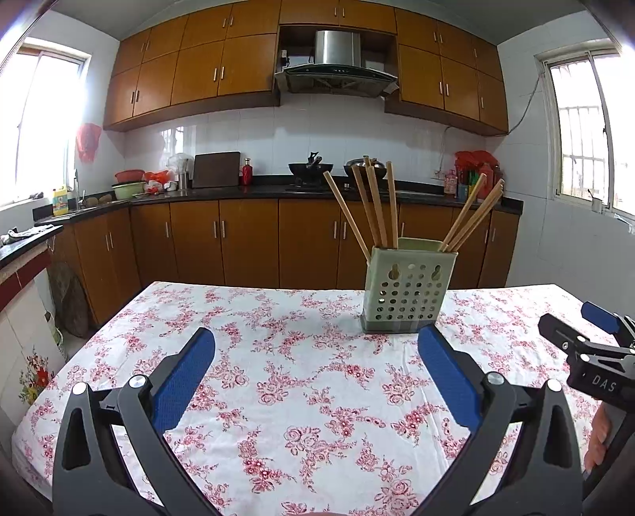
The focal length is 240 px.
the point at (119, 357) depth from viewpoint - 0.8 feet
farther from camera (the point at (151, 158) vs the point at (201, 237)) - the point at (151, 158)
measured depth of the point at (426, 68) - 4.3 feet
estimated depth of the point at (272, 101) - 5.2 feet
the point at (337, 237) range from camera - 4.9 feet
direct distance the point at (337, 237)–the point at (426, 68) - 4.9 feet
depth to the point at (240, 145) - 5.9 feet
